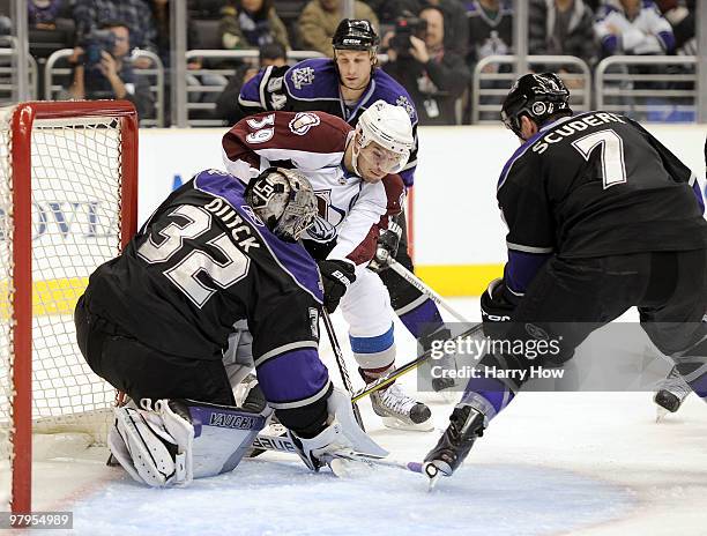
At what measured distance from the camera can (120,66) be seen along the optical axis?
12148mm

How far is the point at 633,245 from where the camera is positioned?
231 inches

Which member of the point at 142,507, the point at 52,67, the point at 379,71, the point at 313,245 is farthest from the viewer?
the point at 52,67

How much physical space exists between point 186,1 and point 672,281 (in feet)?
21.0

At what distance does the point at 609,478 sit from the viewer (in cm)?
636

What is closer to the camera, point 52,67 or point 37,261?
point 37,261

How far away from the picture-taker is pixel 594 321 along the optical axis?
598cm

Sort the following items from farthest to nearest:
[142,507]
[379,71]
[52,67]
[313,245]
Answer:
[52,67] > [379,71] > [313,245] > [142,507]

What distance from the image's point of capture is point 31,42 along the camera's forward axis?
38.6ft

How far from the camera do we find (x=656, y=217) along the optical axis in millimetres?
5930

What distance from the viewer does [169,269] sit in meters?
5.80

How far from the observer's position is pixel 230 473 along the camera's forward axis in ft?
20.6

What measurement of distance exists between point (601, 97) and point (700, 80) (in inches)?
19.7

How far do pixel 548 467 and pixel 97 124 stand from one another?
1.41 meters

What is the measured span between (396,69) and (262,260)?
22.2 ft

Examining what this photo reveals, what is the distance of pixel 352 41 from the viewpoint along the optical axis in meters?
8.17

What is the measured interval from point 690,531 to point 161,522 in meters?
1.08

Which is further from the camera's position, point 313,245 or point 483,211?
point 483,211

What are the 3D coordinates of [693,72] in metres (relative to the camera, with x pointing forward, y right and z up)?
(13.01, 1.66, 0.96)

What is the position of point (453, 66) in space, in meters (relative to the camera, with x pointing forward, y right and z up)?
(12.72, 0.48, 0.96)

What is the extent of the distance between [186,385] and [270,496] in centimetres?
32

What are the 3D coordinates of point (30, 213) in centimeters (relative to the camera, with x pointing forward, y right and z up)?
(546, -66, 11)

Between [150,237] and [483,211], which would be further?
[483,211]
